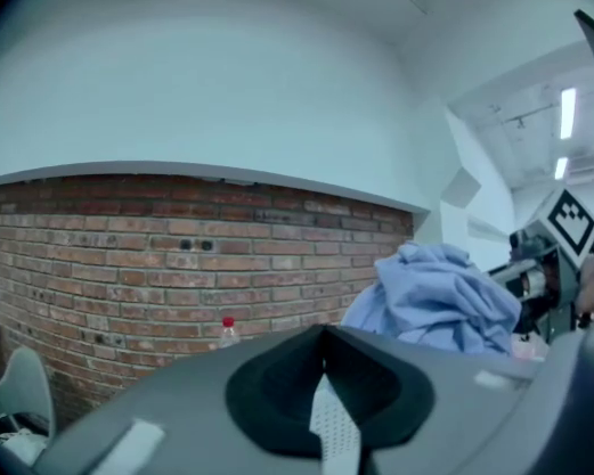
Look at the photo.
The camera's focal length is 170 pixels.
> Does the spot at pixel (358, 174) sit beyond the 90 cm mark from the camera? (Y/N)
N.
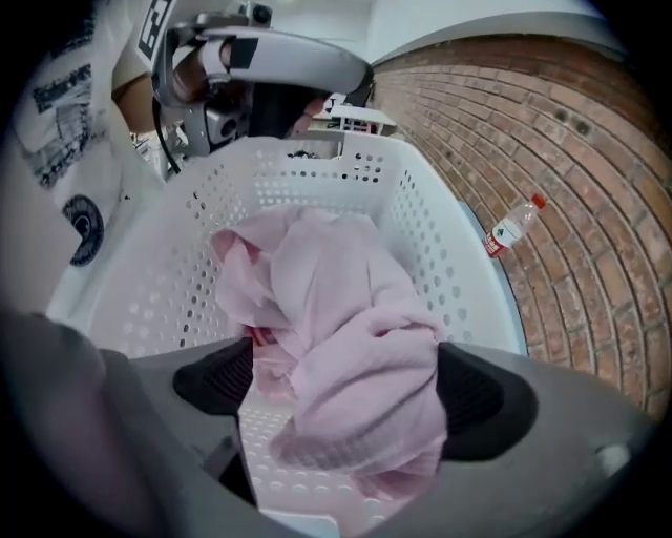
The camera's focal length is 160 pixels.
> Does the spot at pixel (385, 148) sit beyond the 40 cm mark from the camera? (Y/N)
N.
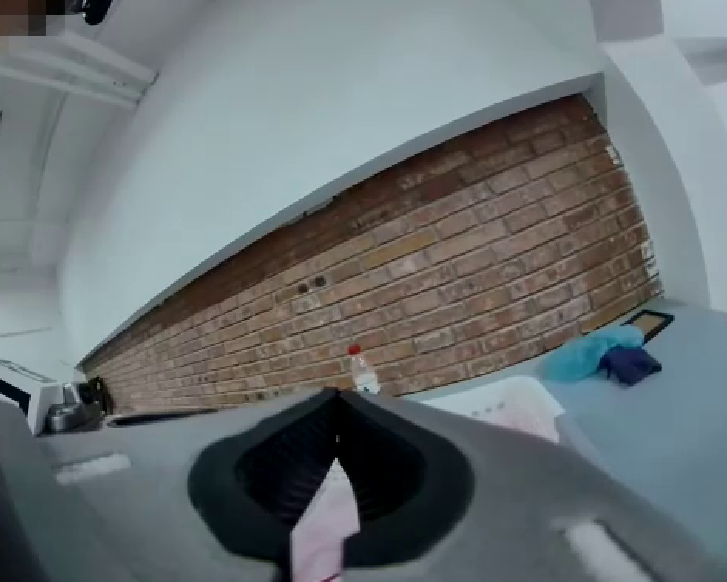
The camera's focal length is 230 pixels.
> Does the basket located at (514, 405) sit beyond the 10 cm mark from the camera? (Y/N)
Y.
